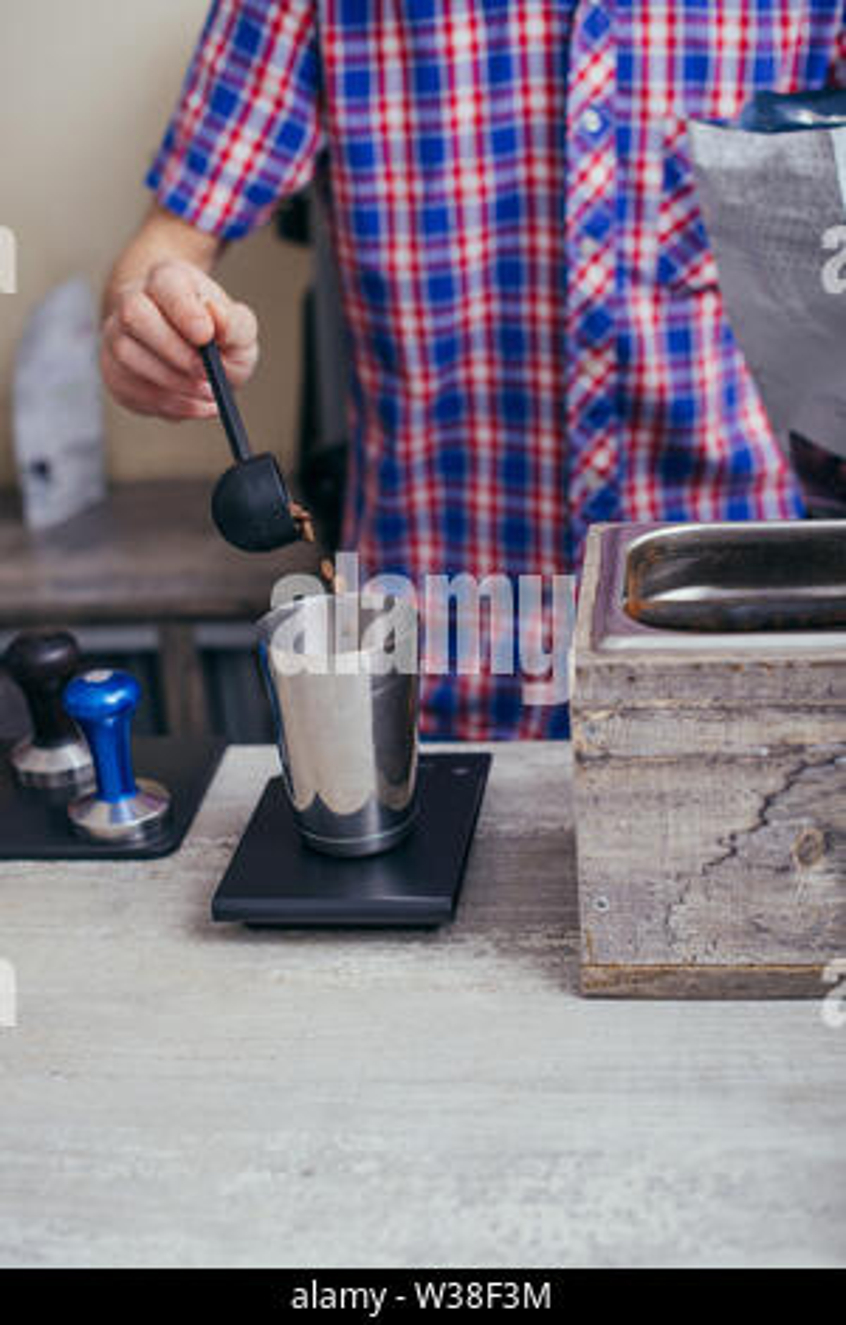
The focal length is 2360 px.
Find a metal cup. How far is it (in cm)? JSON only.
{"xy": [345, 717], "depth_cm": 138.6}
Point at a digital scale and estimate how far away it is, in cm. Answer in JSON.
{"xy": [359, 880], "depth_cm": 140.8}
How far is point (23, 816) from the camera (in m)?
1.540
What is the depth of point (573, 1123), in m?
1.237
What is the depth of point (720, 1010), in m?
1.313
